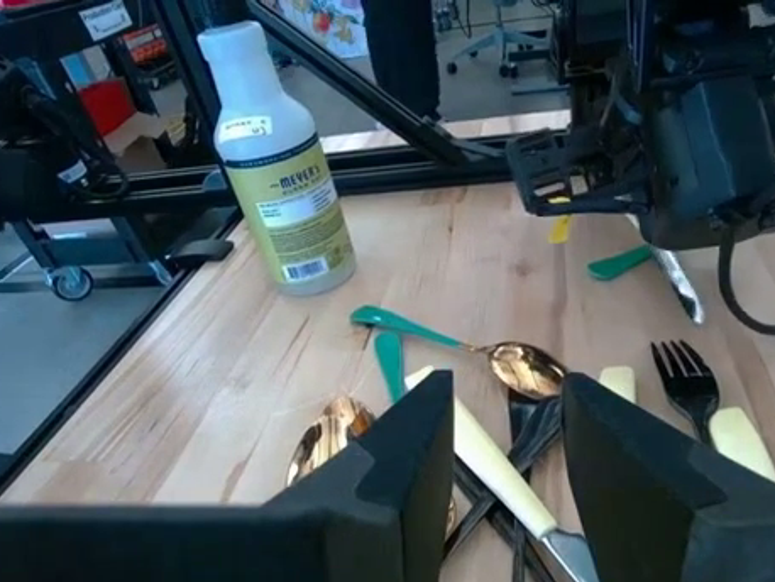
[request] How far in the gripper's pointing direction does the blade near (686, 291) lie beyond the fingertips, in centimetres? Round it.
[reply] 24
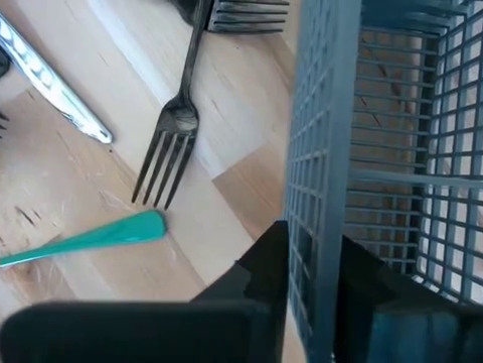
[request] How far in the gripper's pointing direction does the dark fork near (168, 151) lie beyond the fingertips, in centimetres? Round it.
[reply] 10
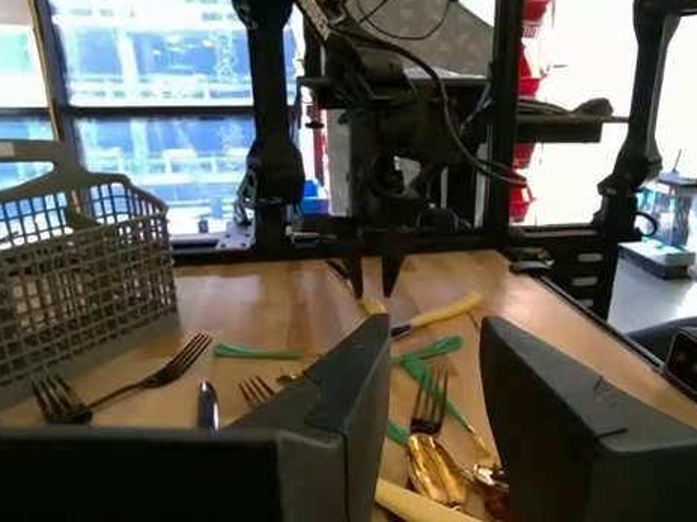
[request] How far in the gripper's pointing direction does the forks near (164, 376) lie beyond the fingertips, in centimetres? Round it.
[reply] 28
